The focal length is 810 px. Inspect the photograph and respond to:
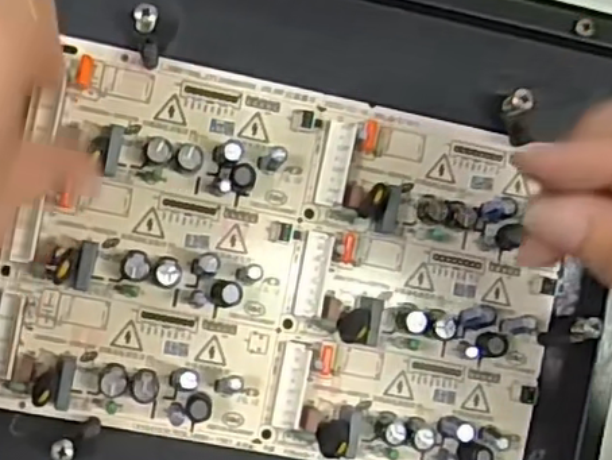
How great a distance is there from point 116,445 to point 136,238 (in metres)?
0.078

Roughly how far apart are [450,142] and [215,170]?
0.091 m

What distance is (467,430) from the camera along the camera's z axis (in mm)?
305

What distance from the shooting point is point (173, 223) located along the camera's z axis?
11.68 inches

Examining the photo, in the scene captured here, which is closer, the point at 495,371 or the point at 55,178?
the point at 55,178

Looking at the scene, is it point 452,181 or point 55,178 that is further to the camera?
point 452,181

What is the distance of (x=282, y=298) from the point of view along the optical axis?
305mm

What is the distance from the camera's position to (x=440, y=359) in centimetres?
31.7

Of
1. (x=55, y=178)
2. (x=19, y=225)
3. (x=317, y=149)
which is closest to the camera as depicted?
(x=55, y=178)

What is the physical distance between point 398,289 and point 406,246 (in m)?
0.017

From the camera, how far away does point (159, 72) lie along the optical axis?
0.296 m

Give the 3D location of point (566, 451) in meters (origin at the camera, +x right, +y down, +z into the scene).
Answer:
(0.100, 0.086, 0.321)

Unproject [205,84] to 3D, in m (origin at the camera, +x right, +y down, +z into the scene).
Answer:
(-0.037, -0.054, 0.300)

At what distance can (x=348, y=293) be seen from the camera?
31.0 cm

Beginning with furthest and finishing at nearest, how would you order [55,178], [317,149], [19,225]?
[317,149] > [19,225] > [55,178]

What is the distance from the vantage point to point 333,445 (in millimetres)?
293

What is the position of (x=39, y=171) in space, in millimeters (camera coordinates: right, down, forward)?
(-75, -16, 223)

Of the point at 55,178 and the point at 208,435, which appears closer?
the point at 55,178

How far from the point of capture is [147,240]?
0.294 metres

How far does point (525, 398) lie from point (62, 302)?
18.1 cm

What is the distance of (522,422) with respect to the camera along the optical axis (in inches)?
12.70

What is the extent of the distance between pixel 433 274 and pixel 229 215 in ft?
0.269
